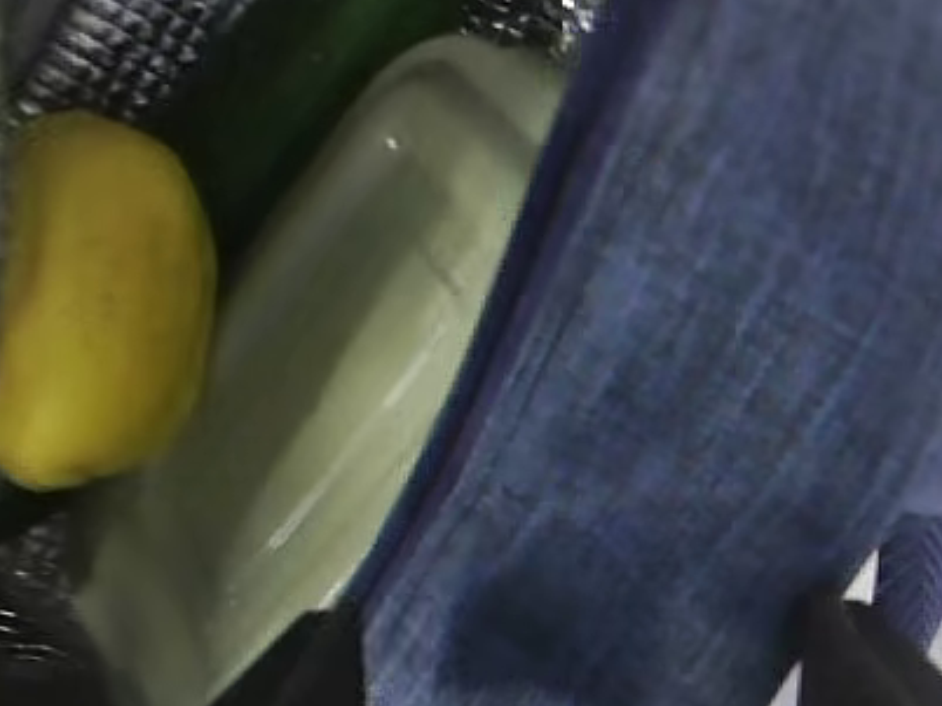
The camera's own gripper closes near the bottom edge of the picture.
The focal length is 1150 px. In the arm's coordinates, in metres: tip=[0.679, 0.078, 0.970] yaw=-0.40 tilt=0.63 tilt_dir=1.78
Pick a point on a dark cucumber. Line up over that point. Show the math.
Dark cucumber: pixel (312, 50)
Spot straight below the gripper: (596, 675)
Gap right in the image ≈ -0.096 m
Gap up in the image ≈ 0.120 m
Image right, in the arm's axes = (cos(yaw), sin(yaw)) = (cos(-0.40), sin(-0.40)) = (0.921, -0.389)
Image up, in the arm's axes = (-sin(yaw), cos(yaw)) = (0.389, 0.921)
Move = gap right × image right + gap up × image up = -0.096 × (0.921, -0.389) + 0.120 × (0.389, 0.921) = (-0.042, 0.148) m
Target = tip + move = (0.679, 0.078) + (-0.042, 0.148) = (0.637, 0.226) m
Distance to move = √((-0.042)² + 0.148²) = 0.154 m
Lined up before the move (within 0.02 m)? 0.154 ≥ 0.02, so no
